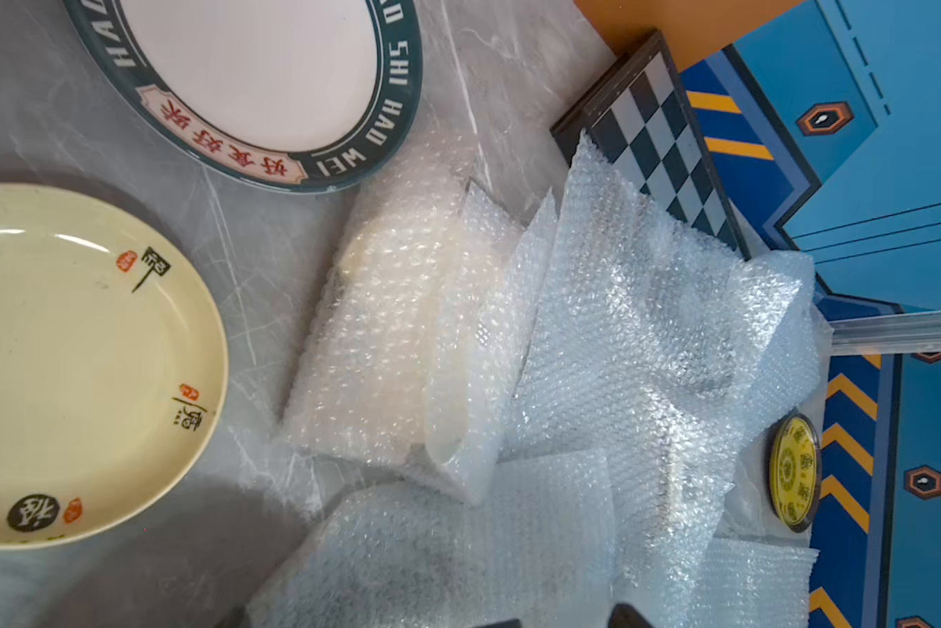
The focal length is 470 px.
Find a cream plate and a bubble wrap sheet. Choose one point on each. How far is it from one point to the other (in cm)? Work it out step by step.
Cream plate: pixel (5, 340), depth ≈ 21.3 cm
Bubble wrap sheet: pixel (414, 563), depth ≈ 32.7 cm
Gap in the image plane ≈ 22.9 cm
Depth gap = 32.7 - 21.3 = 11.4 cm
Straight-line distance = √(gap in the image plane² + depth gap²) = √(22.9² + 11.4²) = 25.6 cm
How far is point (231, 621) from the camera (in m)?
0.086
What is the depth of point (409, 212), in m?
0.285
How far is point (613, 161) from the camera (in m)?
0.406
